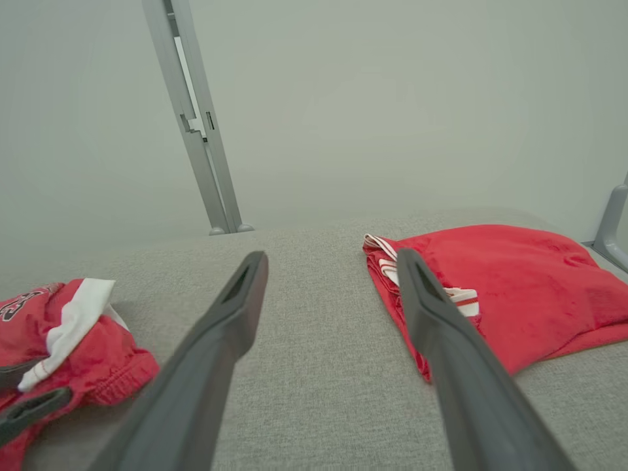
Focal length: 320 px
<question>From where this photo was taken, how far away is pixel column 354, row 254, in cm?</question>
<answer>37.9</answer>
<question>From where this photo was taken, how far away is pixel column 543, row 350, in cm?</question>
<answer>22.4</answer>
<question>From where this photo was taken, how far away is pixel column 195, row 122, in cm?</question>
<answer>67.0</answer>
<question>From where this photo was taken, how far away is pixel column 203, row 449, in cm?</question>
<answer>6.1</answer>
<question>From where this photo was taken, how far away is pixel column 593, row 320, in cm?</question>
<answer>24.4</answer>
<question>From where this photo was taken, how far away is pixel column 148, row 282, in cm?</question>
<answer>37.0</answer>
